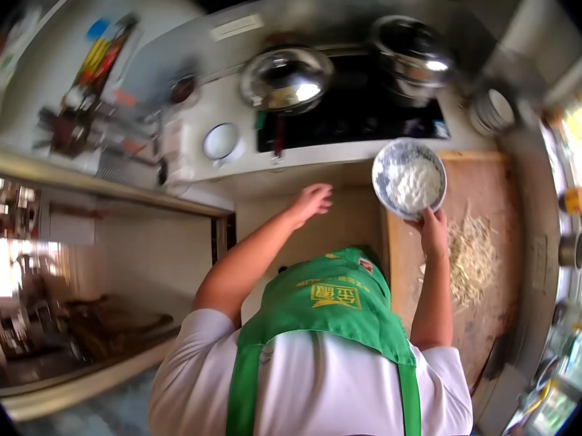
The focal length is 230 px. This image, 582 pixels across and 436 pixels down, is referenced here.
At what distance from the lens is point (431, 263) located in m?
0.41

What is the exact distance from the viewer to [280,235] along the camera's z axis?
474 millimetres

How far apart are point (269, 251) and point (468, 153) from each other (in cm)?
80.0

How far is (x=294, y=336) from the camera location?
0.815ft

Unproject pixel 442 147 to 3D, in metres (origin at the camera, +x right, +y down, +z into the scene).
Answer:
(0.554, -0.255, 0.655)

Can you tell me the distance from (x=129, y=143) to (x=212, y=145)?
329 millimetres

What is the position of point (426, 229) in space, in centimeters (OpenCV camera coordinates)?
(29.5, 2.5, 42.6)

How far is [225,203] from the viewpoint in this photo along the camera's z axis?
173.7 cm

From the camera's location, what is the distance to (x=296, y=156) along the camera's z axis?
2.341 feet

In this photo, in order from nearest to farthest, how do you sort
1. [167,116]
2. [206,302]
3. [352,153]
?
[206,302], [352,153], [167,116]

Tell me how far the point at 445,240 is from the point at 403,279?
0.944ft

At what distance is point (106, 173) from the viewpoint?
799 mm

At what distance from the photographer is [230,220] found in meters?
1.64

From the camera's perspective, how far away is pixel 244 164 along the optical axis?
0.78 m

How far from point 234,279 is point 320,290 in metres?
0.15

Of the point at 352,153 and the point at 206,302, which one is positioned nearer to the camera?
the point at 206,302

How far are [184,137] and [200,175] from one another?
0.22 meters

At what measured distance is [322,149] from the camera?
71.4cm

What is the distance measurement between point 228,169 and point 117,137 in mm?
428

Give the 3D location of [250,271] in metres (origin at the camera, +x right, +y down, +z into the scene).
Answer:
(-0.076, 0.099, 0.406)

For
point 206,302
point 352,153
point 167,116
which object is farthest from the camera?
point 167,116
